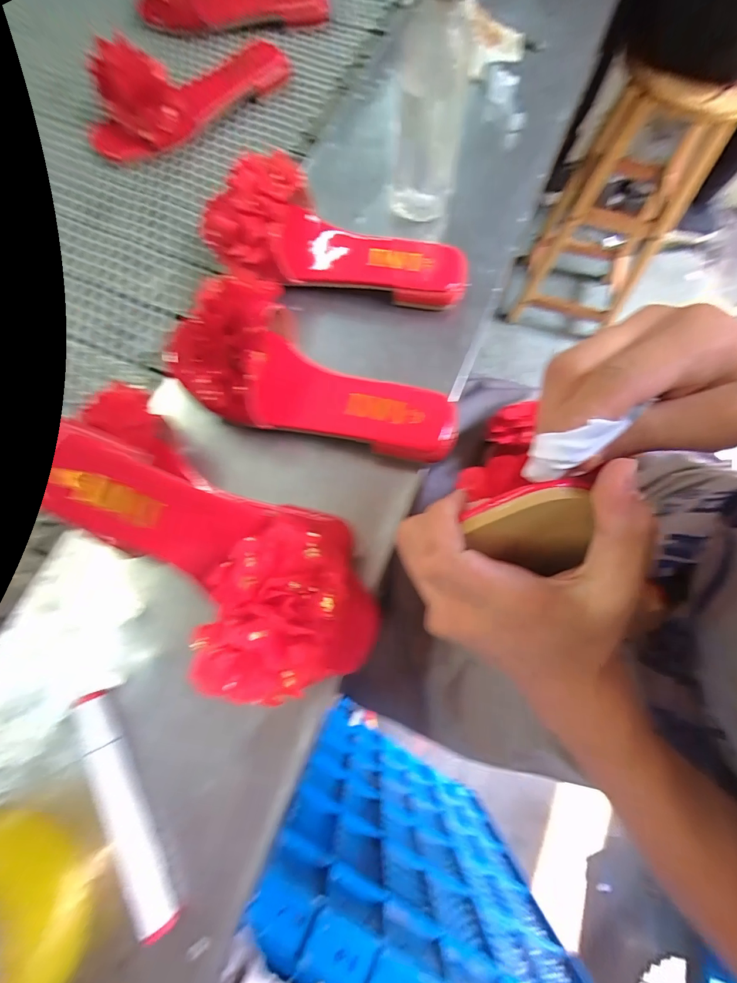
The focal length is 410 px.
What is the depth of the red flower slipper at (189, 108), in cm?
47.1
